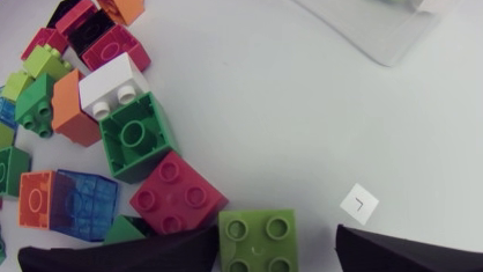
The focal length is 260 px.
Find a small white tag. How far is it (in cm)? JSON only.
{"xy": [358, 204], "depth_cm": 12.6}
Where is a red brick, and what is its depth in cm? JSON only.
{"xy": [177, 195], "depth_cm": 10.4}
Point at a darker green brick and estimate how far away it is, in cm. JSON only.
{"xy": [138, 134], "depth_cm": 11.4}
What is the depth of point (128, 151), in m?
0.11
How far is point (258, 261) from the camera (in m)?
0.10
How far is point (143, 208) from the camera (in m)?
0.10
